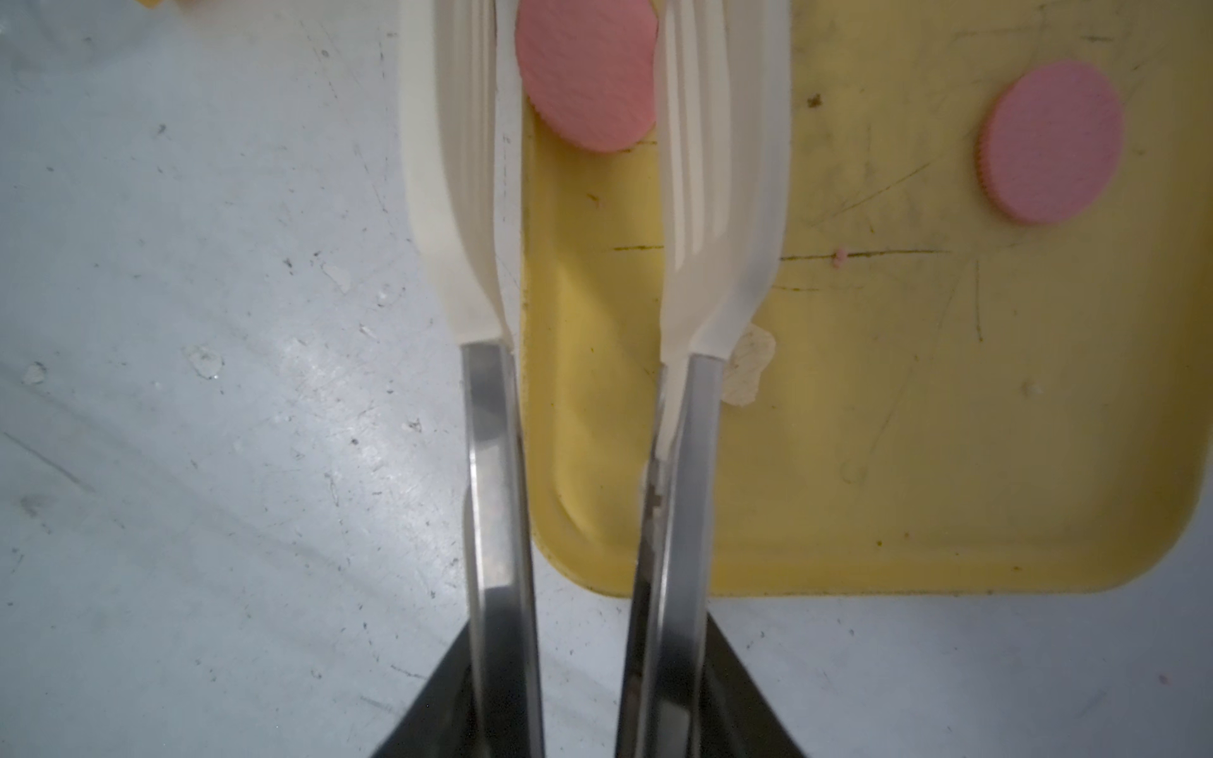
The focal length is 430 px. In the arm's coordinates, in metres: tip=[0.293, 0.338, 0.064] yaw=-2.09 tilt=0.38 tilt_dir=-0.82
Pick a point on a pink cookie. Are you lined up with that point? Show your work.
Pink cookie: pixel (588, 72)
Spot straight below the gripper: (578, 537)
Error right in the picture: about 0.001 m
Error up in the picture: about 0.121 m
Picture right, in the arm's axes = (cos(yaw), sin(yaw)) = (cos(-2.09), sin(-2.09)) = (-0.496, -0.868)
Picture up, in the arm's axes = (-sin(yaw), cos(yaw)) = (0.868, -0.496)
Move = error right * picture right + error up * picture up = 0.001 * (-0.496, -0.868) + 0.121 * (0.868, -0.496) = (0.105, -0.061) m
Target = tip + move = (0.293, 0.338) + (0.105, -0.061) = (0.398, 0.277) m
Distance to move = sqrt(0.105^2 + (-0.061)^2) = 0.121 m
Lined up (within 0.02 m)? 0.121 >= 0.02, so no
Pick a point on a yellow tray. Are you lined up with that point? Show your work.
Yellow tray: pixel (919, 459)
Spot straight below the gripper: (578, 537)
Error right in the picture: about 0.114 m
Error up in the picture: about 0.022 m
Picture right, in the arm's axes = (cos(yaw), sin(yaw)) = (cos(-2.09), sin(-2.09)) = (-0.496, -0.868)
Picture up, in the arm's axes = (-sin(yaw), cos(yaw)) = (0.868, -0.496)
Move = error right * picture right + error up * picture up = 0.114 * (-0.496, -0.868) + 0.022 * (0.868, -0.496) = (-0.037, -0.110) m
Target = tip + move = (0.293, 0.338) + (-0.037, -0.110) = (0.256, 0.228) m
Distance to move = sqrt((-0.037)^2 + (-0.110)^2) = 0.116 m
Lined up (within 0.02 m)? 0.116 >= 0.02, so no
